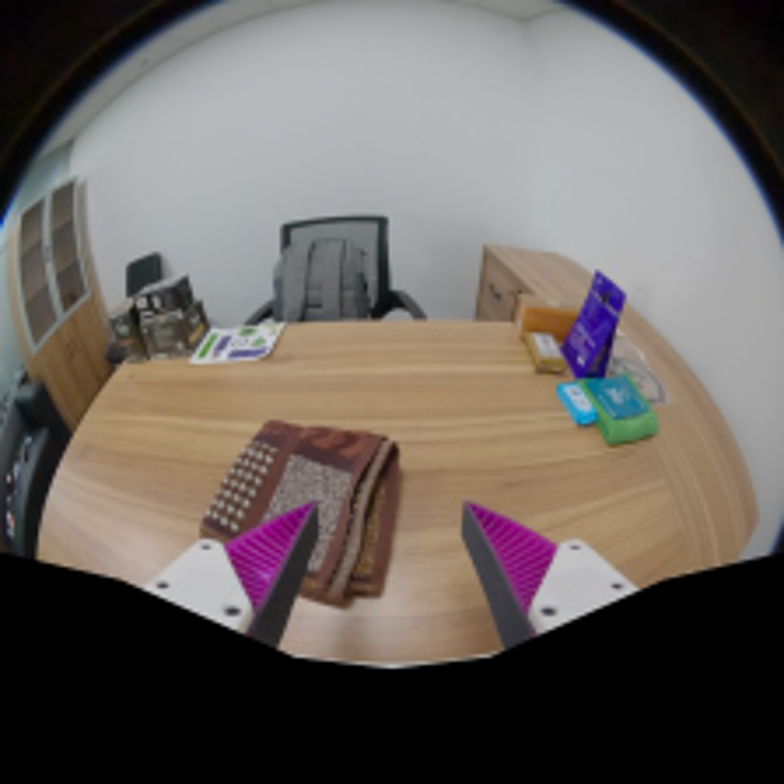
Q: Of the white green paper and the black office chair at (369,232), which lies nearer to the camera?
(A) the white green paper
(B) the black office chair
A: (A)
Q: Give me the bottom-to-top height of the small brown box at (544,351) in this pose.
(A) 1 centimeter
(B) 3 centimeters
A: (B)
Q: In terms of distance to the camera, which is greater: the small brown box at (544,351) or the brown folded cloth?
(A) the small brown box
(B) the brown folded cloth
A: (A)
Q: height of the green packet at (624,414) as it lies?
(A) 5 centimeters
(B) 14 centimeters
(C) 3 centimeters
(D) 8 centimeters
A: (C)
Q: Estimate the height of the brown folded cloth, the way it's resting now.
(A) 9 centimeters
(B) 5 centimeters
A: (B)
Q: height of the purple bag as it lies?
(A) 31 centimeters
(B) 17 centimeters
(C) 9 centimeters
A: (B)
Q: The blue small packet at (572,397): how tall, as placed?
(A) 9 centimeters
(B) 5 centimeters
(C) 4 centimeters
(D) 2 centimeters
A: (D)
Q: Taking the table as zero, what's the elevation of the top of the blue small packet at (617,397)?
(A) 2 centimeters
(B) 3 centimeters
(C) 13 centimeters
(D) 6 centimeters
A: (B)
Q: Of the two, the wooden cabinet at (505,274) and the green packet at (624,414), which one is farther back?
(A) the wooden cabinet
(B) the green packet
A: (A)
